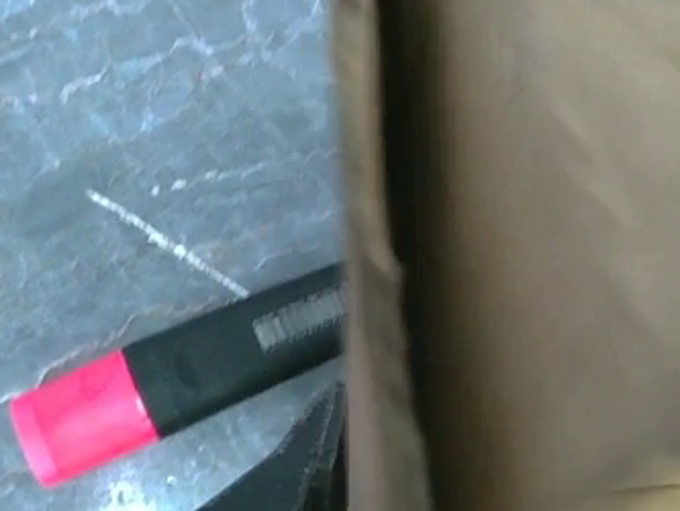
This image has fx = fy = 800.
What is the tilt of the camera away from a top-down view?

about 14 degrees

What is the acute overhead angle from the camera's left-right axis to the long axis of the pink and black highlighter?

about 26 degrees

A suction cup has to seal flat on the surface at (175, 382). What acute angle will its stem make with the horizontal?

about 86 degrees

